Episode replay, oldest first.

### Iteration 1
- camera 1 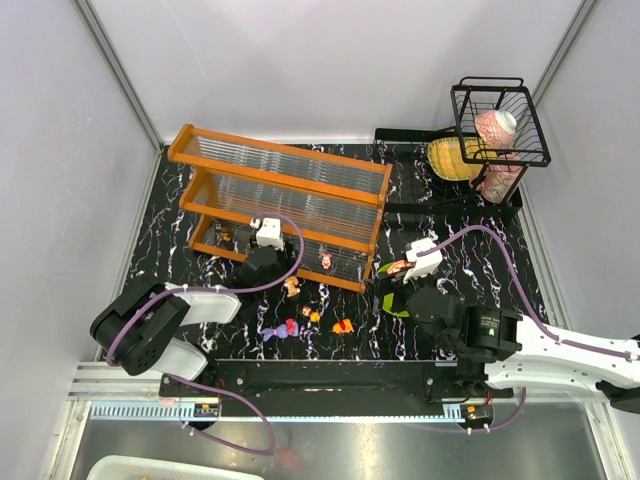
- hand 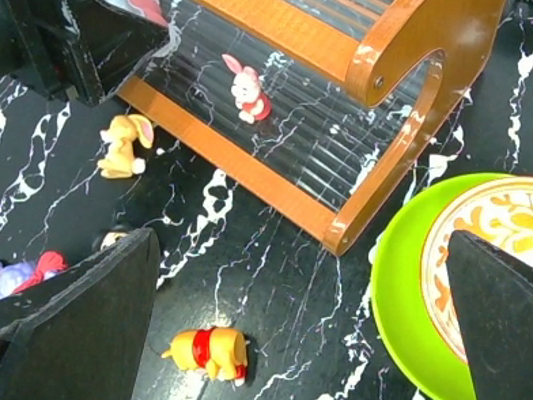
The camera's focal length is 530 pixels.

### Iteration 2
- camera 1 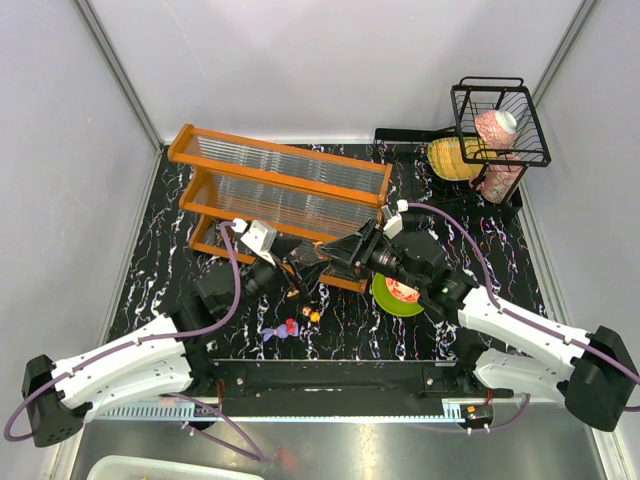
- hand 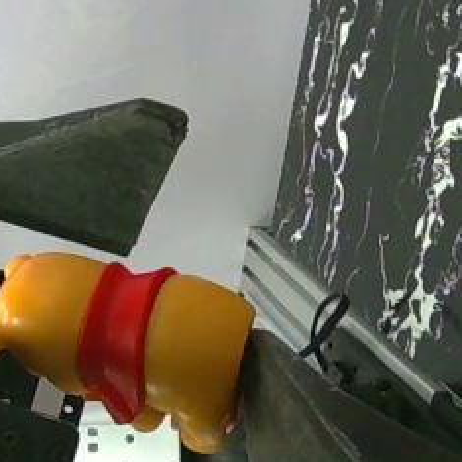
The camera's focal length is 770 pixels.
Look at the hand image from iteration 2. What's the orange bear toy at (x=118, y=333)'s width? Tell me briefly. The width across the orange bear toy at (x=118, y=333) works out to 2.3 centimeters.
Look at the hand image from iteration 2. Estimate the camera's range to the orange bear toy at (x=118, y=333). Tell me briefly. Measured from the camera, the orange bear toy at (x=118, y=333) is 12.9 centimeters away.
